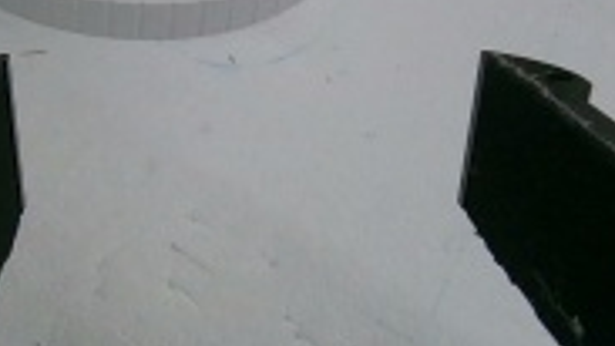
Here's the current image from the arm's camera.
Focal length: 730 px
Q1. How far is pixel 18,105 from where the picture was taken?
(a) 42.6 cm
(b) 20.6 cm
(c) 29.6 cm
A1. b

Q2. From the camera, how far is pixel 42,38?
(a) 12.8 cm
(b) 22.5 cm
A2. b

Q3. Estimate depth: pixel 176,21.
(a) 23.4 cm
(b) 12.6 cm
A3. a

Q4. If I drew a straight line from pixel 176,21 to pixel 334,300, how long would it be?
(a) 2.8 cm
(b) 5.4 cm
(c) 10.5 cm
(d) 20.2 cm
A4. c

